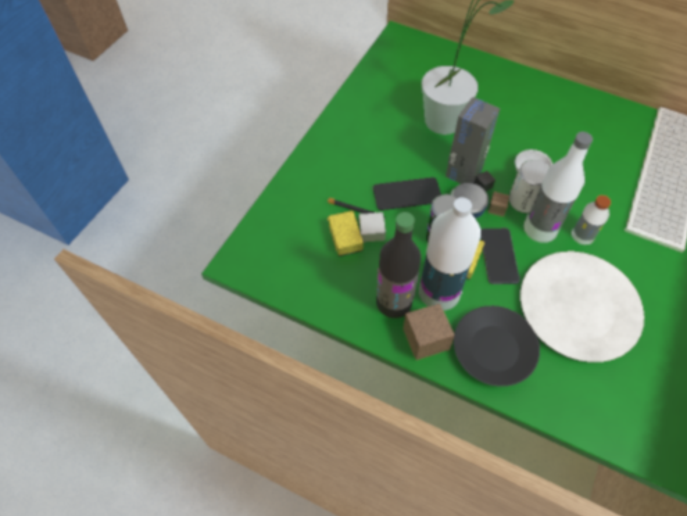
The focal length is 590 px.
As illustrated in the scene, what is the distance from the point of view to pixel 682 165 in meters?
1.39

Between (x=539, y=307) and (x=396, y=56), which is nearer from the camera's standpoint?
(x=539, y=307)

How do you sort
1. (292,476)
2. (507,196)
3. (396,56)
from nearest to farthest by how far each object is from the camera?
(507,196) → (292,476) → (396,56)

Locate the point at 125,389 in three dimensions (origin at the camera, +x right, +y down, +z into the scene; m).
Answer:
(-0.679, 0.410, 1.899)

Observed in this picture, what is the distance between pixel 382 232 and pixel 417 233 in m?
0.09

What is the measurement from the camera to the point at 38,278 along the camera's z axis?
2.11 metres

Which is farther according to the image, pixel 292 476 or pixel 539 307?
pixel 292 476

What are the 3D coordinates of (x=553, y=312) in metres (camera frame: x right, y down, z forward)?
(0.437, 0.114, 1.202)

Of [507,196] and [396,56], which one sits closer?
[507,196]

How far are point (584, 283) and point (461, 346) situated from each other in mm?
320

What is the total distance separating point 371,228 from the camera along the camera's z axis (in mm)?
1283

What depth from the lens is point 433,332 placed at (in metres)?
1.11

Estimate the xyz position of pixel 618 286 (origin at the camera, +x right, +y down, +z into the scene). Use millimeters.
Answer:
(587, 61, 1222)

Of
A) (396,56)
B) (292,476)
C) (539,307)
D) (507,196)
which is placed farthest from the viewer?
(396,56)

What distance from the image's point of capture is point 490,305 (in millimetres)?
1191

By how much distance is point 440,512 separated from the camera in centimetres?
101.5

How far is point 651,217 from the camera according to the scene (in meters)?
1.31

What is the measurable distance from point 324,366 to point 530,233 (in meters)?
0.89

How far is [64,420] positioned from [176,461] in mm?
376

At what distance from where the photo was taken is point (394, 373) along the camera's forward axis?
75.09 inches

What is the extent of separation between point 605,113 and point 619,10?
0.26 meters

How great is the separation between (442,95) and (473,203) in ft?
0.91

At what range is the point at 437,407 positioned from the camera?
6.065 ft
